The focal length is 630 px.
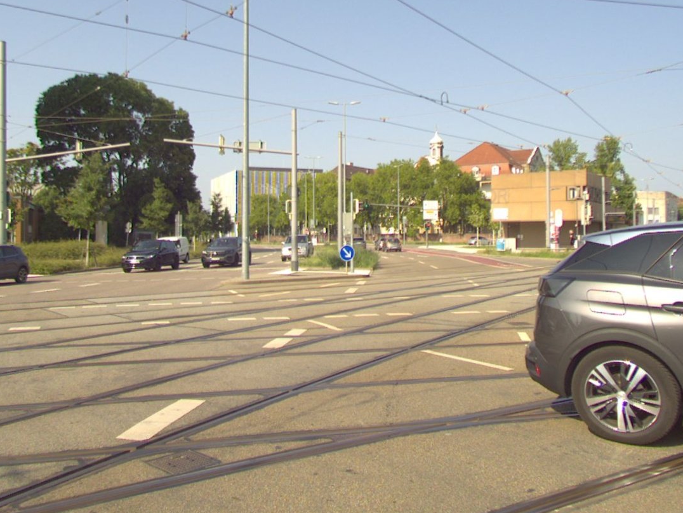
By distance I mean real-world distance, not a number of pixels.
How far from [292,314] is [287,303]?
8.01 ft

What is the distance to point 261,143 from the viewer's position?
95.3 ft

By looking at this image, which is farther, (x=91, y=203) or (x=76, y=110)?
(x=76, y=110)

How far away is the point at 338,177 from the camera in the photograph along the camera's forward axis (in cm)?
3486

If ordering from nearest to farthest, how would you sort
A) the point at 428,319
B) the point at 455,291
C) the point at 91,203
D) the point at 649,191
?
1. the point at 649,191
2. the point at 428,319
3. the point at 455,291
4. the point at 91,203

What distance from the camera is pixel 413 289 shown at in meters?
17.6

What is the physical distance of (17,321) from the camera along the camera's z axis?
1052 centimetres

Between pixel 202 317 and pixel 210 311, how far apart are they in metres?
1.02

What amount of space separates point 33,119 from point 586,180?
195ft

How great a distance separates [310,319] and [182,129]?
206ft

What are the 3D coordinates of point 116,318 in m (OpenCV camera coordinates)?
(-3.97, 1.06, 10.96)

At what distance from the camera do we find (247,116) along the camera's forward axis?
21397 millimetres

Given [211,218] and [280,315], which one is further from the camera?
[211,218]

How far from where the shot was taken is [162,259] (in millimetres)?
32664

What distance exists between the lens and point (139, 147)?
6752 cm

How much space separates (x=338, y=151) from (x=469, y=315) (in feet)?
81.3

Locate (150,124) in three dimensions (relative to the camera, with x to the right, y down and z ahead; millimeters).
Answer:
(-22750, -15177, 73289)

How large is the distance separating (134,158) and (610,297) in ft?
216

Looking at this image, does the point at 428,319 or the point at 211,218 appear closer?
the point at 428,319

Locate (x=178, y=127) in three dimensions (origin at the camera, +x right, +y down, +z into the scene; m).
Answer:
(-18.04, -13.83, 68.10)

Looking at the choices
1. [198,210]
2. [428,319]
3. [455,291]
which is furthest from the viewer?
[198,210]

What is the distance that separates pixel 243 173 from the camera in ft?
70.1

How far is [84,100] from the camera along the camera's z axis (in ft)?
215
